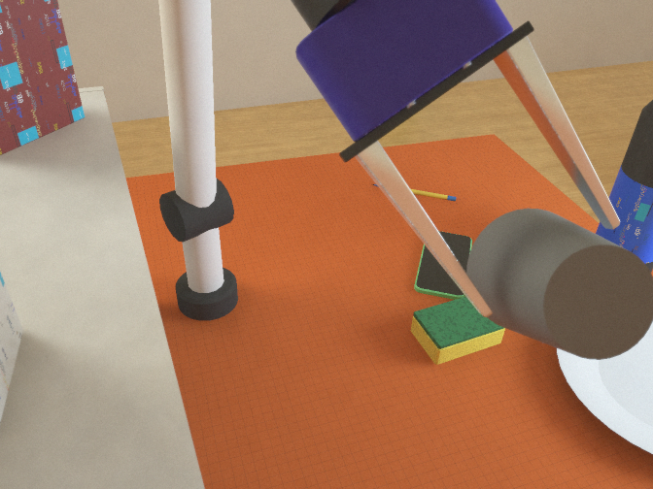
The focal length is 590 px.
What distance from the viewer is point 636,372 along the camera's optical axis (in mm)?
668

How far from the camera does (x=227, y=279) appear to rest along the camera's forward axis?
2.408ft

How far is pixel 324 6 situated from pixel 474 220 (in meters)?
0.684

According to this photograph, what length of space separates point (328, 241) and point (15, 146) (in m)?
0.468

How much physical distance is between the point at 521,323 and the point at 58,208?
0.311m

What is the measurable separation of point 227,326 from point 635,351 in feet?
1.626

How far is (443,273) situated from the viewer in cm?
79.8

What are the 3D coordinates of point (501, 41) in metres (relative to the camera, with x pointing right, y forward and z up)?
(0.090, 0.298, 0.105)

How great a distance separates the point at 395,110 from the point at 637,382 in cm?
54.1

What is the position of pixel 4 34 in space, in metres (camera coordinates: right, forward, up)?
(-0.232, 0.435, 0.152)

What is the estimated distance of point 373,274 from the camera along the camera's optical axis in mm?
805

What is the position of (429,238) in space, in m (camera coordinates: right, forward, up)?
(0.054, 0.307, 0.003)

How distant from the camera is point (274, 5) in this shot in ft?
8.995

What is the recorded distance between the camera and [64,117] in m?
0.503

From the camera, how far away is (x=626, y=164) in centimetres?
73.6

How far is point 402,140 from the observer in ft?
9.045

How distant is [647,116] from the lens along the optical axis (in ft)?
2.267
